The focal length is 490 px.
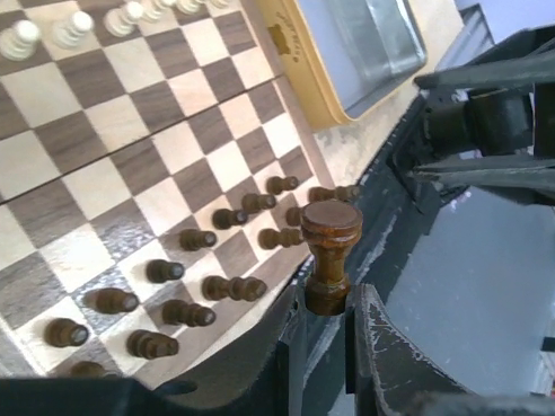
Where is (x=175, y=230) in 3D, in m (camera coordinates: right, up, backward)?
(-0.066, -0.015, -0.338)

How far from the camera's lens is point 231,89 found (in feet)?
1.243

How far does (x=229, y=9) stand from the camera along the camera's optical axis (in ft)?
1.262

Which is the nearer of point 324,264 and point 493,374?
point 324,264

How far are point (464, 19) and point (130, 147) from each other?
62.3 cm

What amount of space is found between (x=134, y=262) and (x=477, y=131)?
39.5 cm

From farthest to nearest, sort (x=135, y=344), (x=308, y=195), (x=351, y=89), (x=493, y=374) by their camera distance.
1. (x=493, y=374)
2. (x=351, y=89)
3. (x=308, y=195)
4. (x=135, y=344)

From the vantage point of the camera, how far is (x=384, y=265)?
510 mm

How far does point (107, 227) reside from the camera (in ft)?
1.011

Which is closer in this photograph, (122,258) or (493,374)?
(122,258)

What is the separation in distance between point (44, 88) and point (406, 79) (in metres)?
0.348

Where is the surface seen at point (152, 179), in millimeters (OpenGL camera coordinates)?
(-78, 18, -330)

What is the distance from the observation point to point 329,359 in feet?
1.451

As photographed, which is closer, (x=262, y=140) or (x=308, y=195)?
(x=262, y=140)

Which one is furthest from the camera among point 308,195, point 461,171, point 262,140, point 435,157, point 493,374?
point 493,374

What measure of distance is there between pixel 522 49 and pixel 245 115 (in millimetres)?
232

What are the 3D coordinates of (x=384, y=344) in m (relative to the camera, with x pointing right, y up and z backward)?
(0.021, -0.027, -0.093)

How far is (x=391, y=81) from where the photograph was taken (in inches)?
21.53

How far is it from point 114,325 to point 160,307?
0.099ft

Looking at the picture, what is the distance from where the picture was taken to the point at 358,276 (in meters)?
0.482

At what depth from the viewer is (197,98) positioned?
1.175ft

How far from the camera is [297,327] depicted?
0.108m

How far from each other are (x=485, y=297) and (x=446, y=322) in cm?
11.6
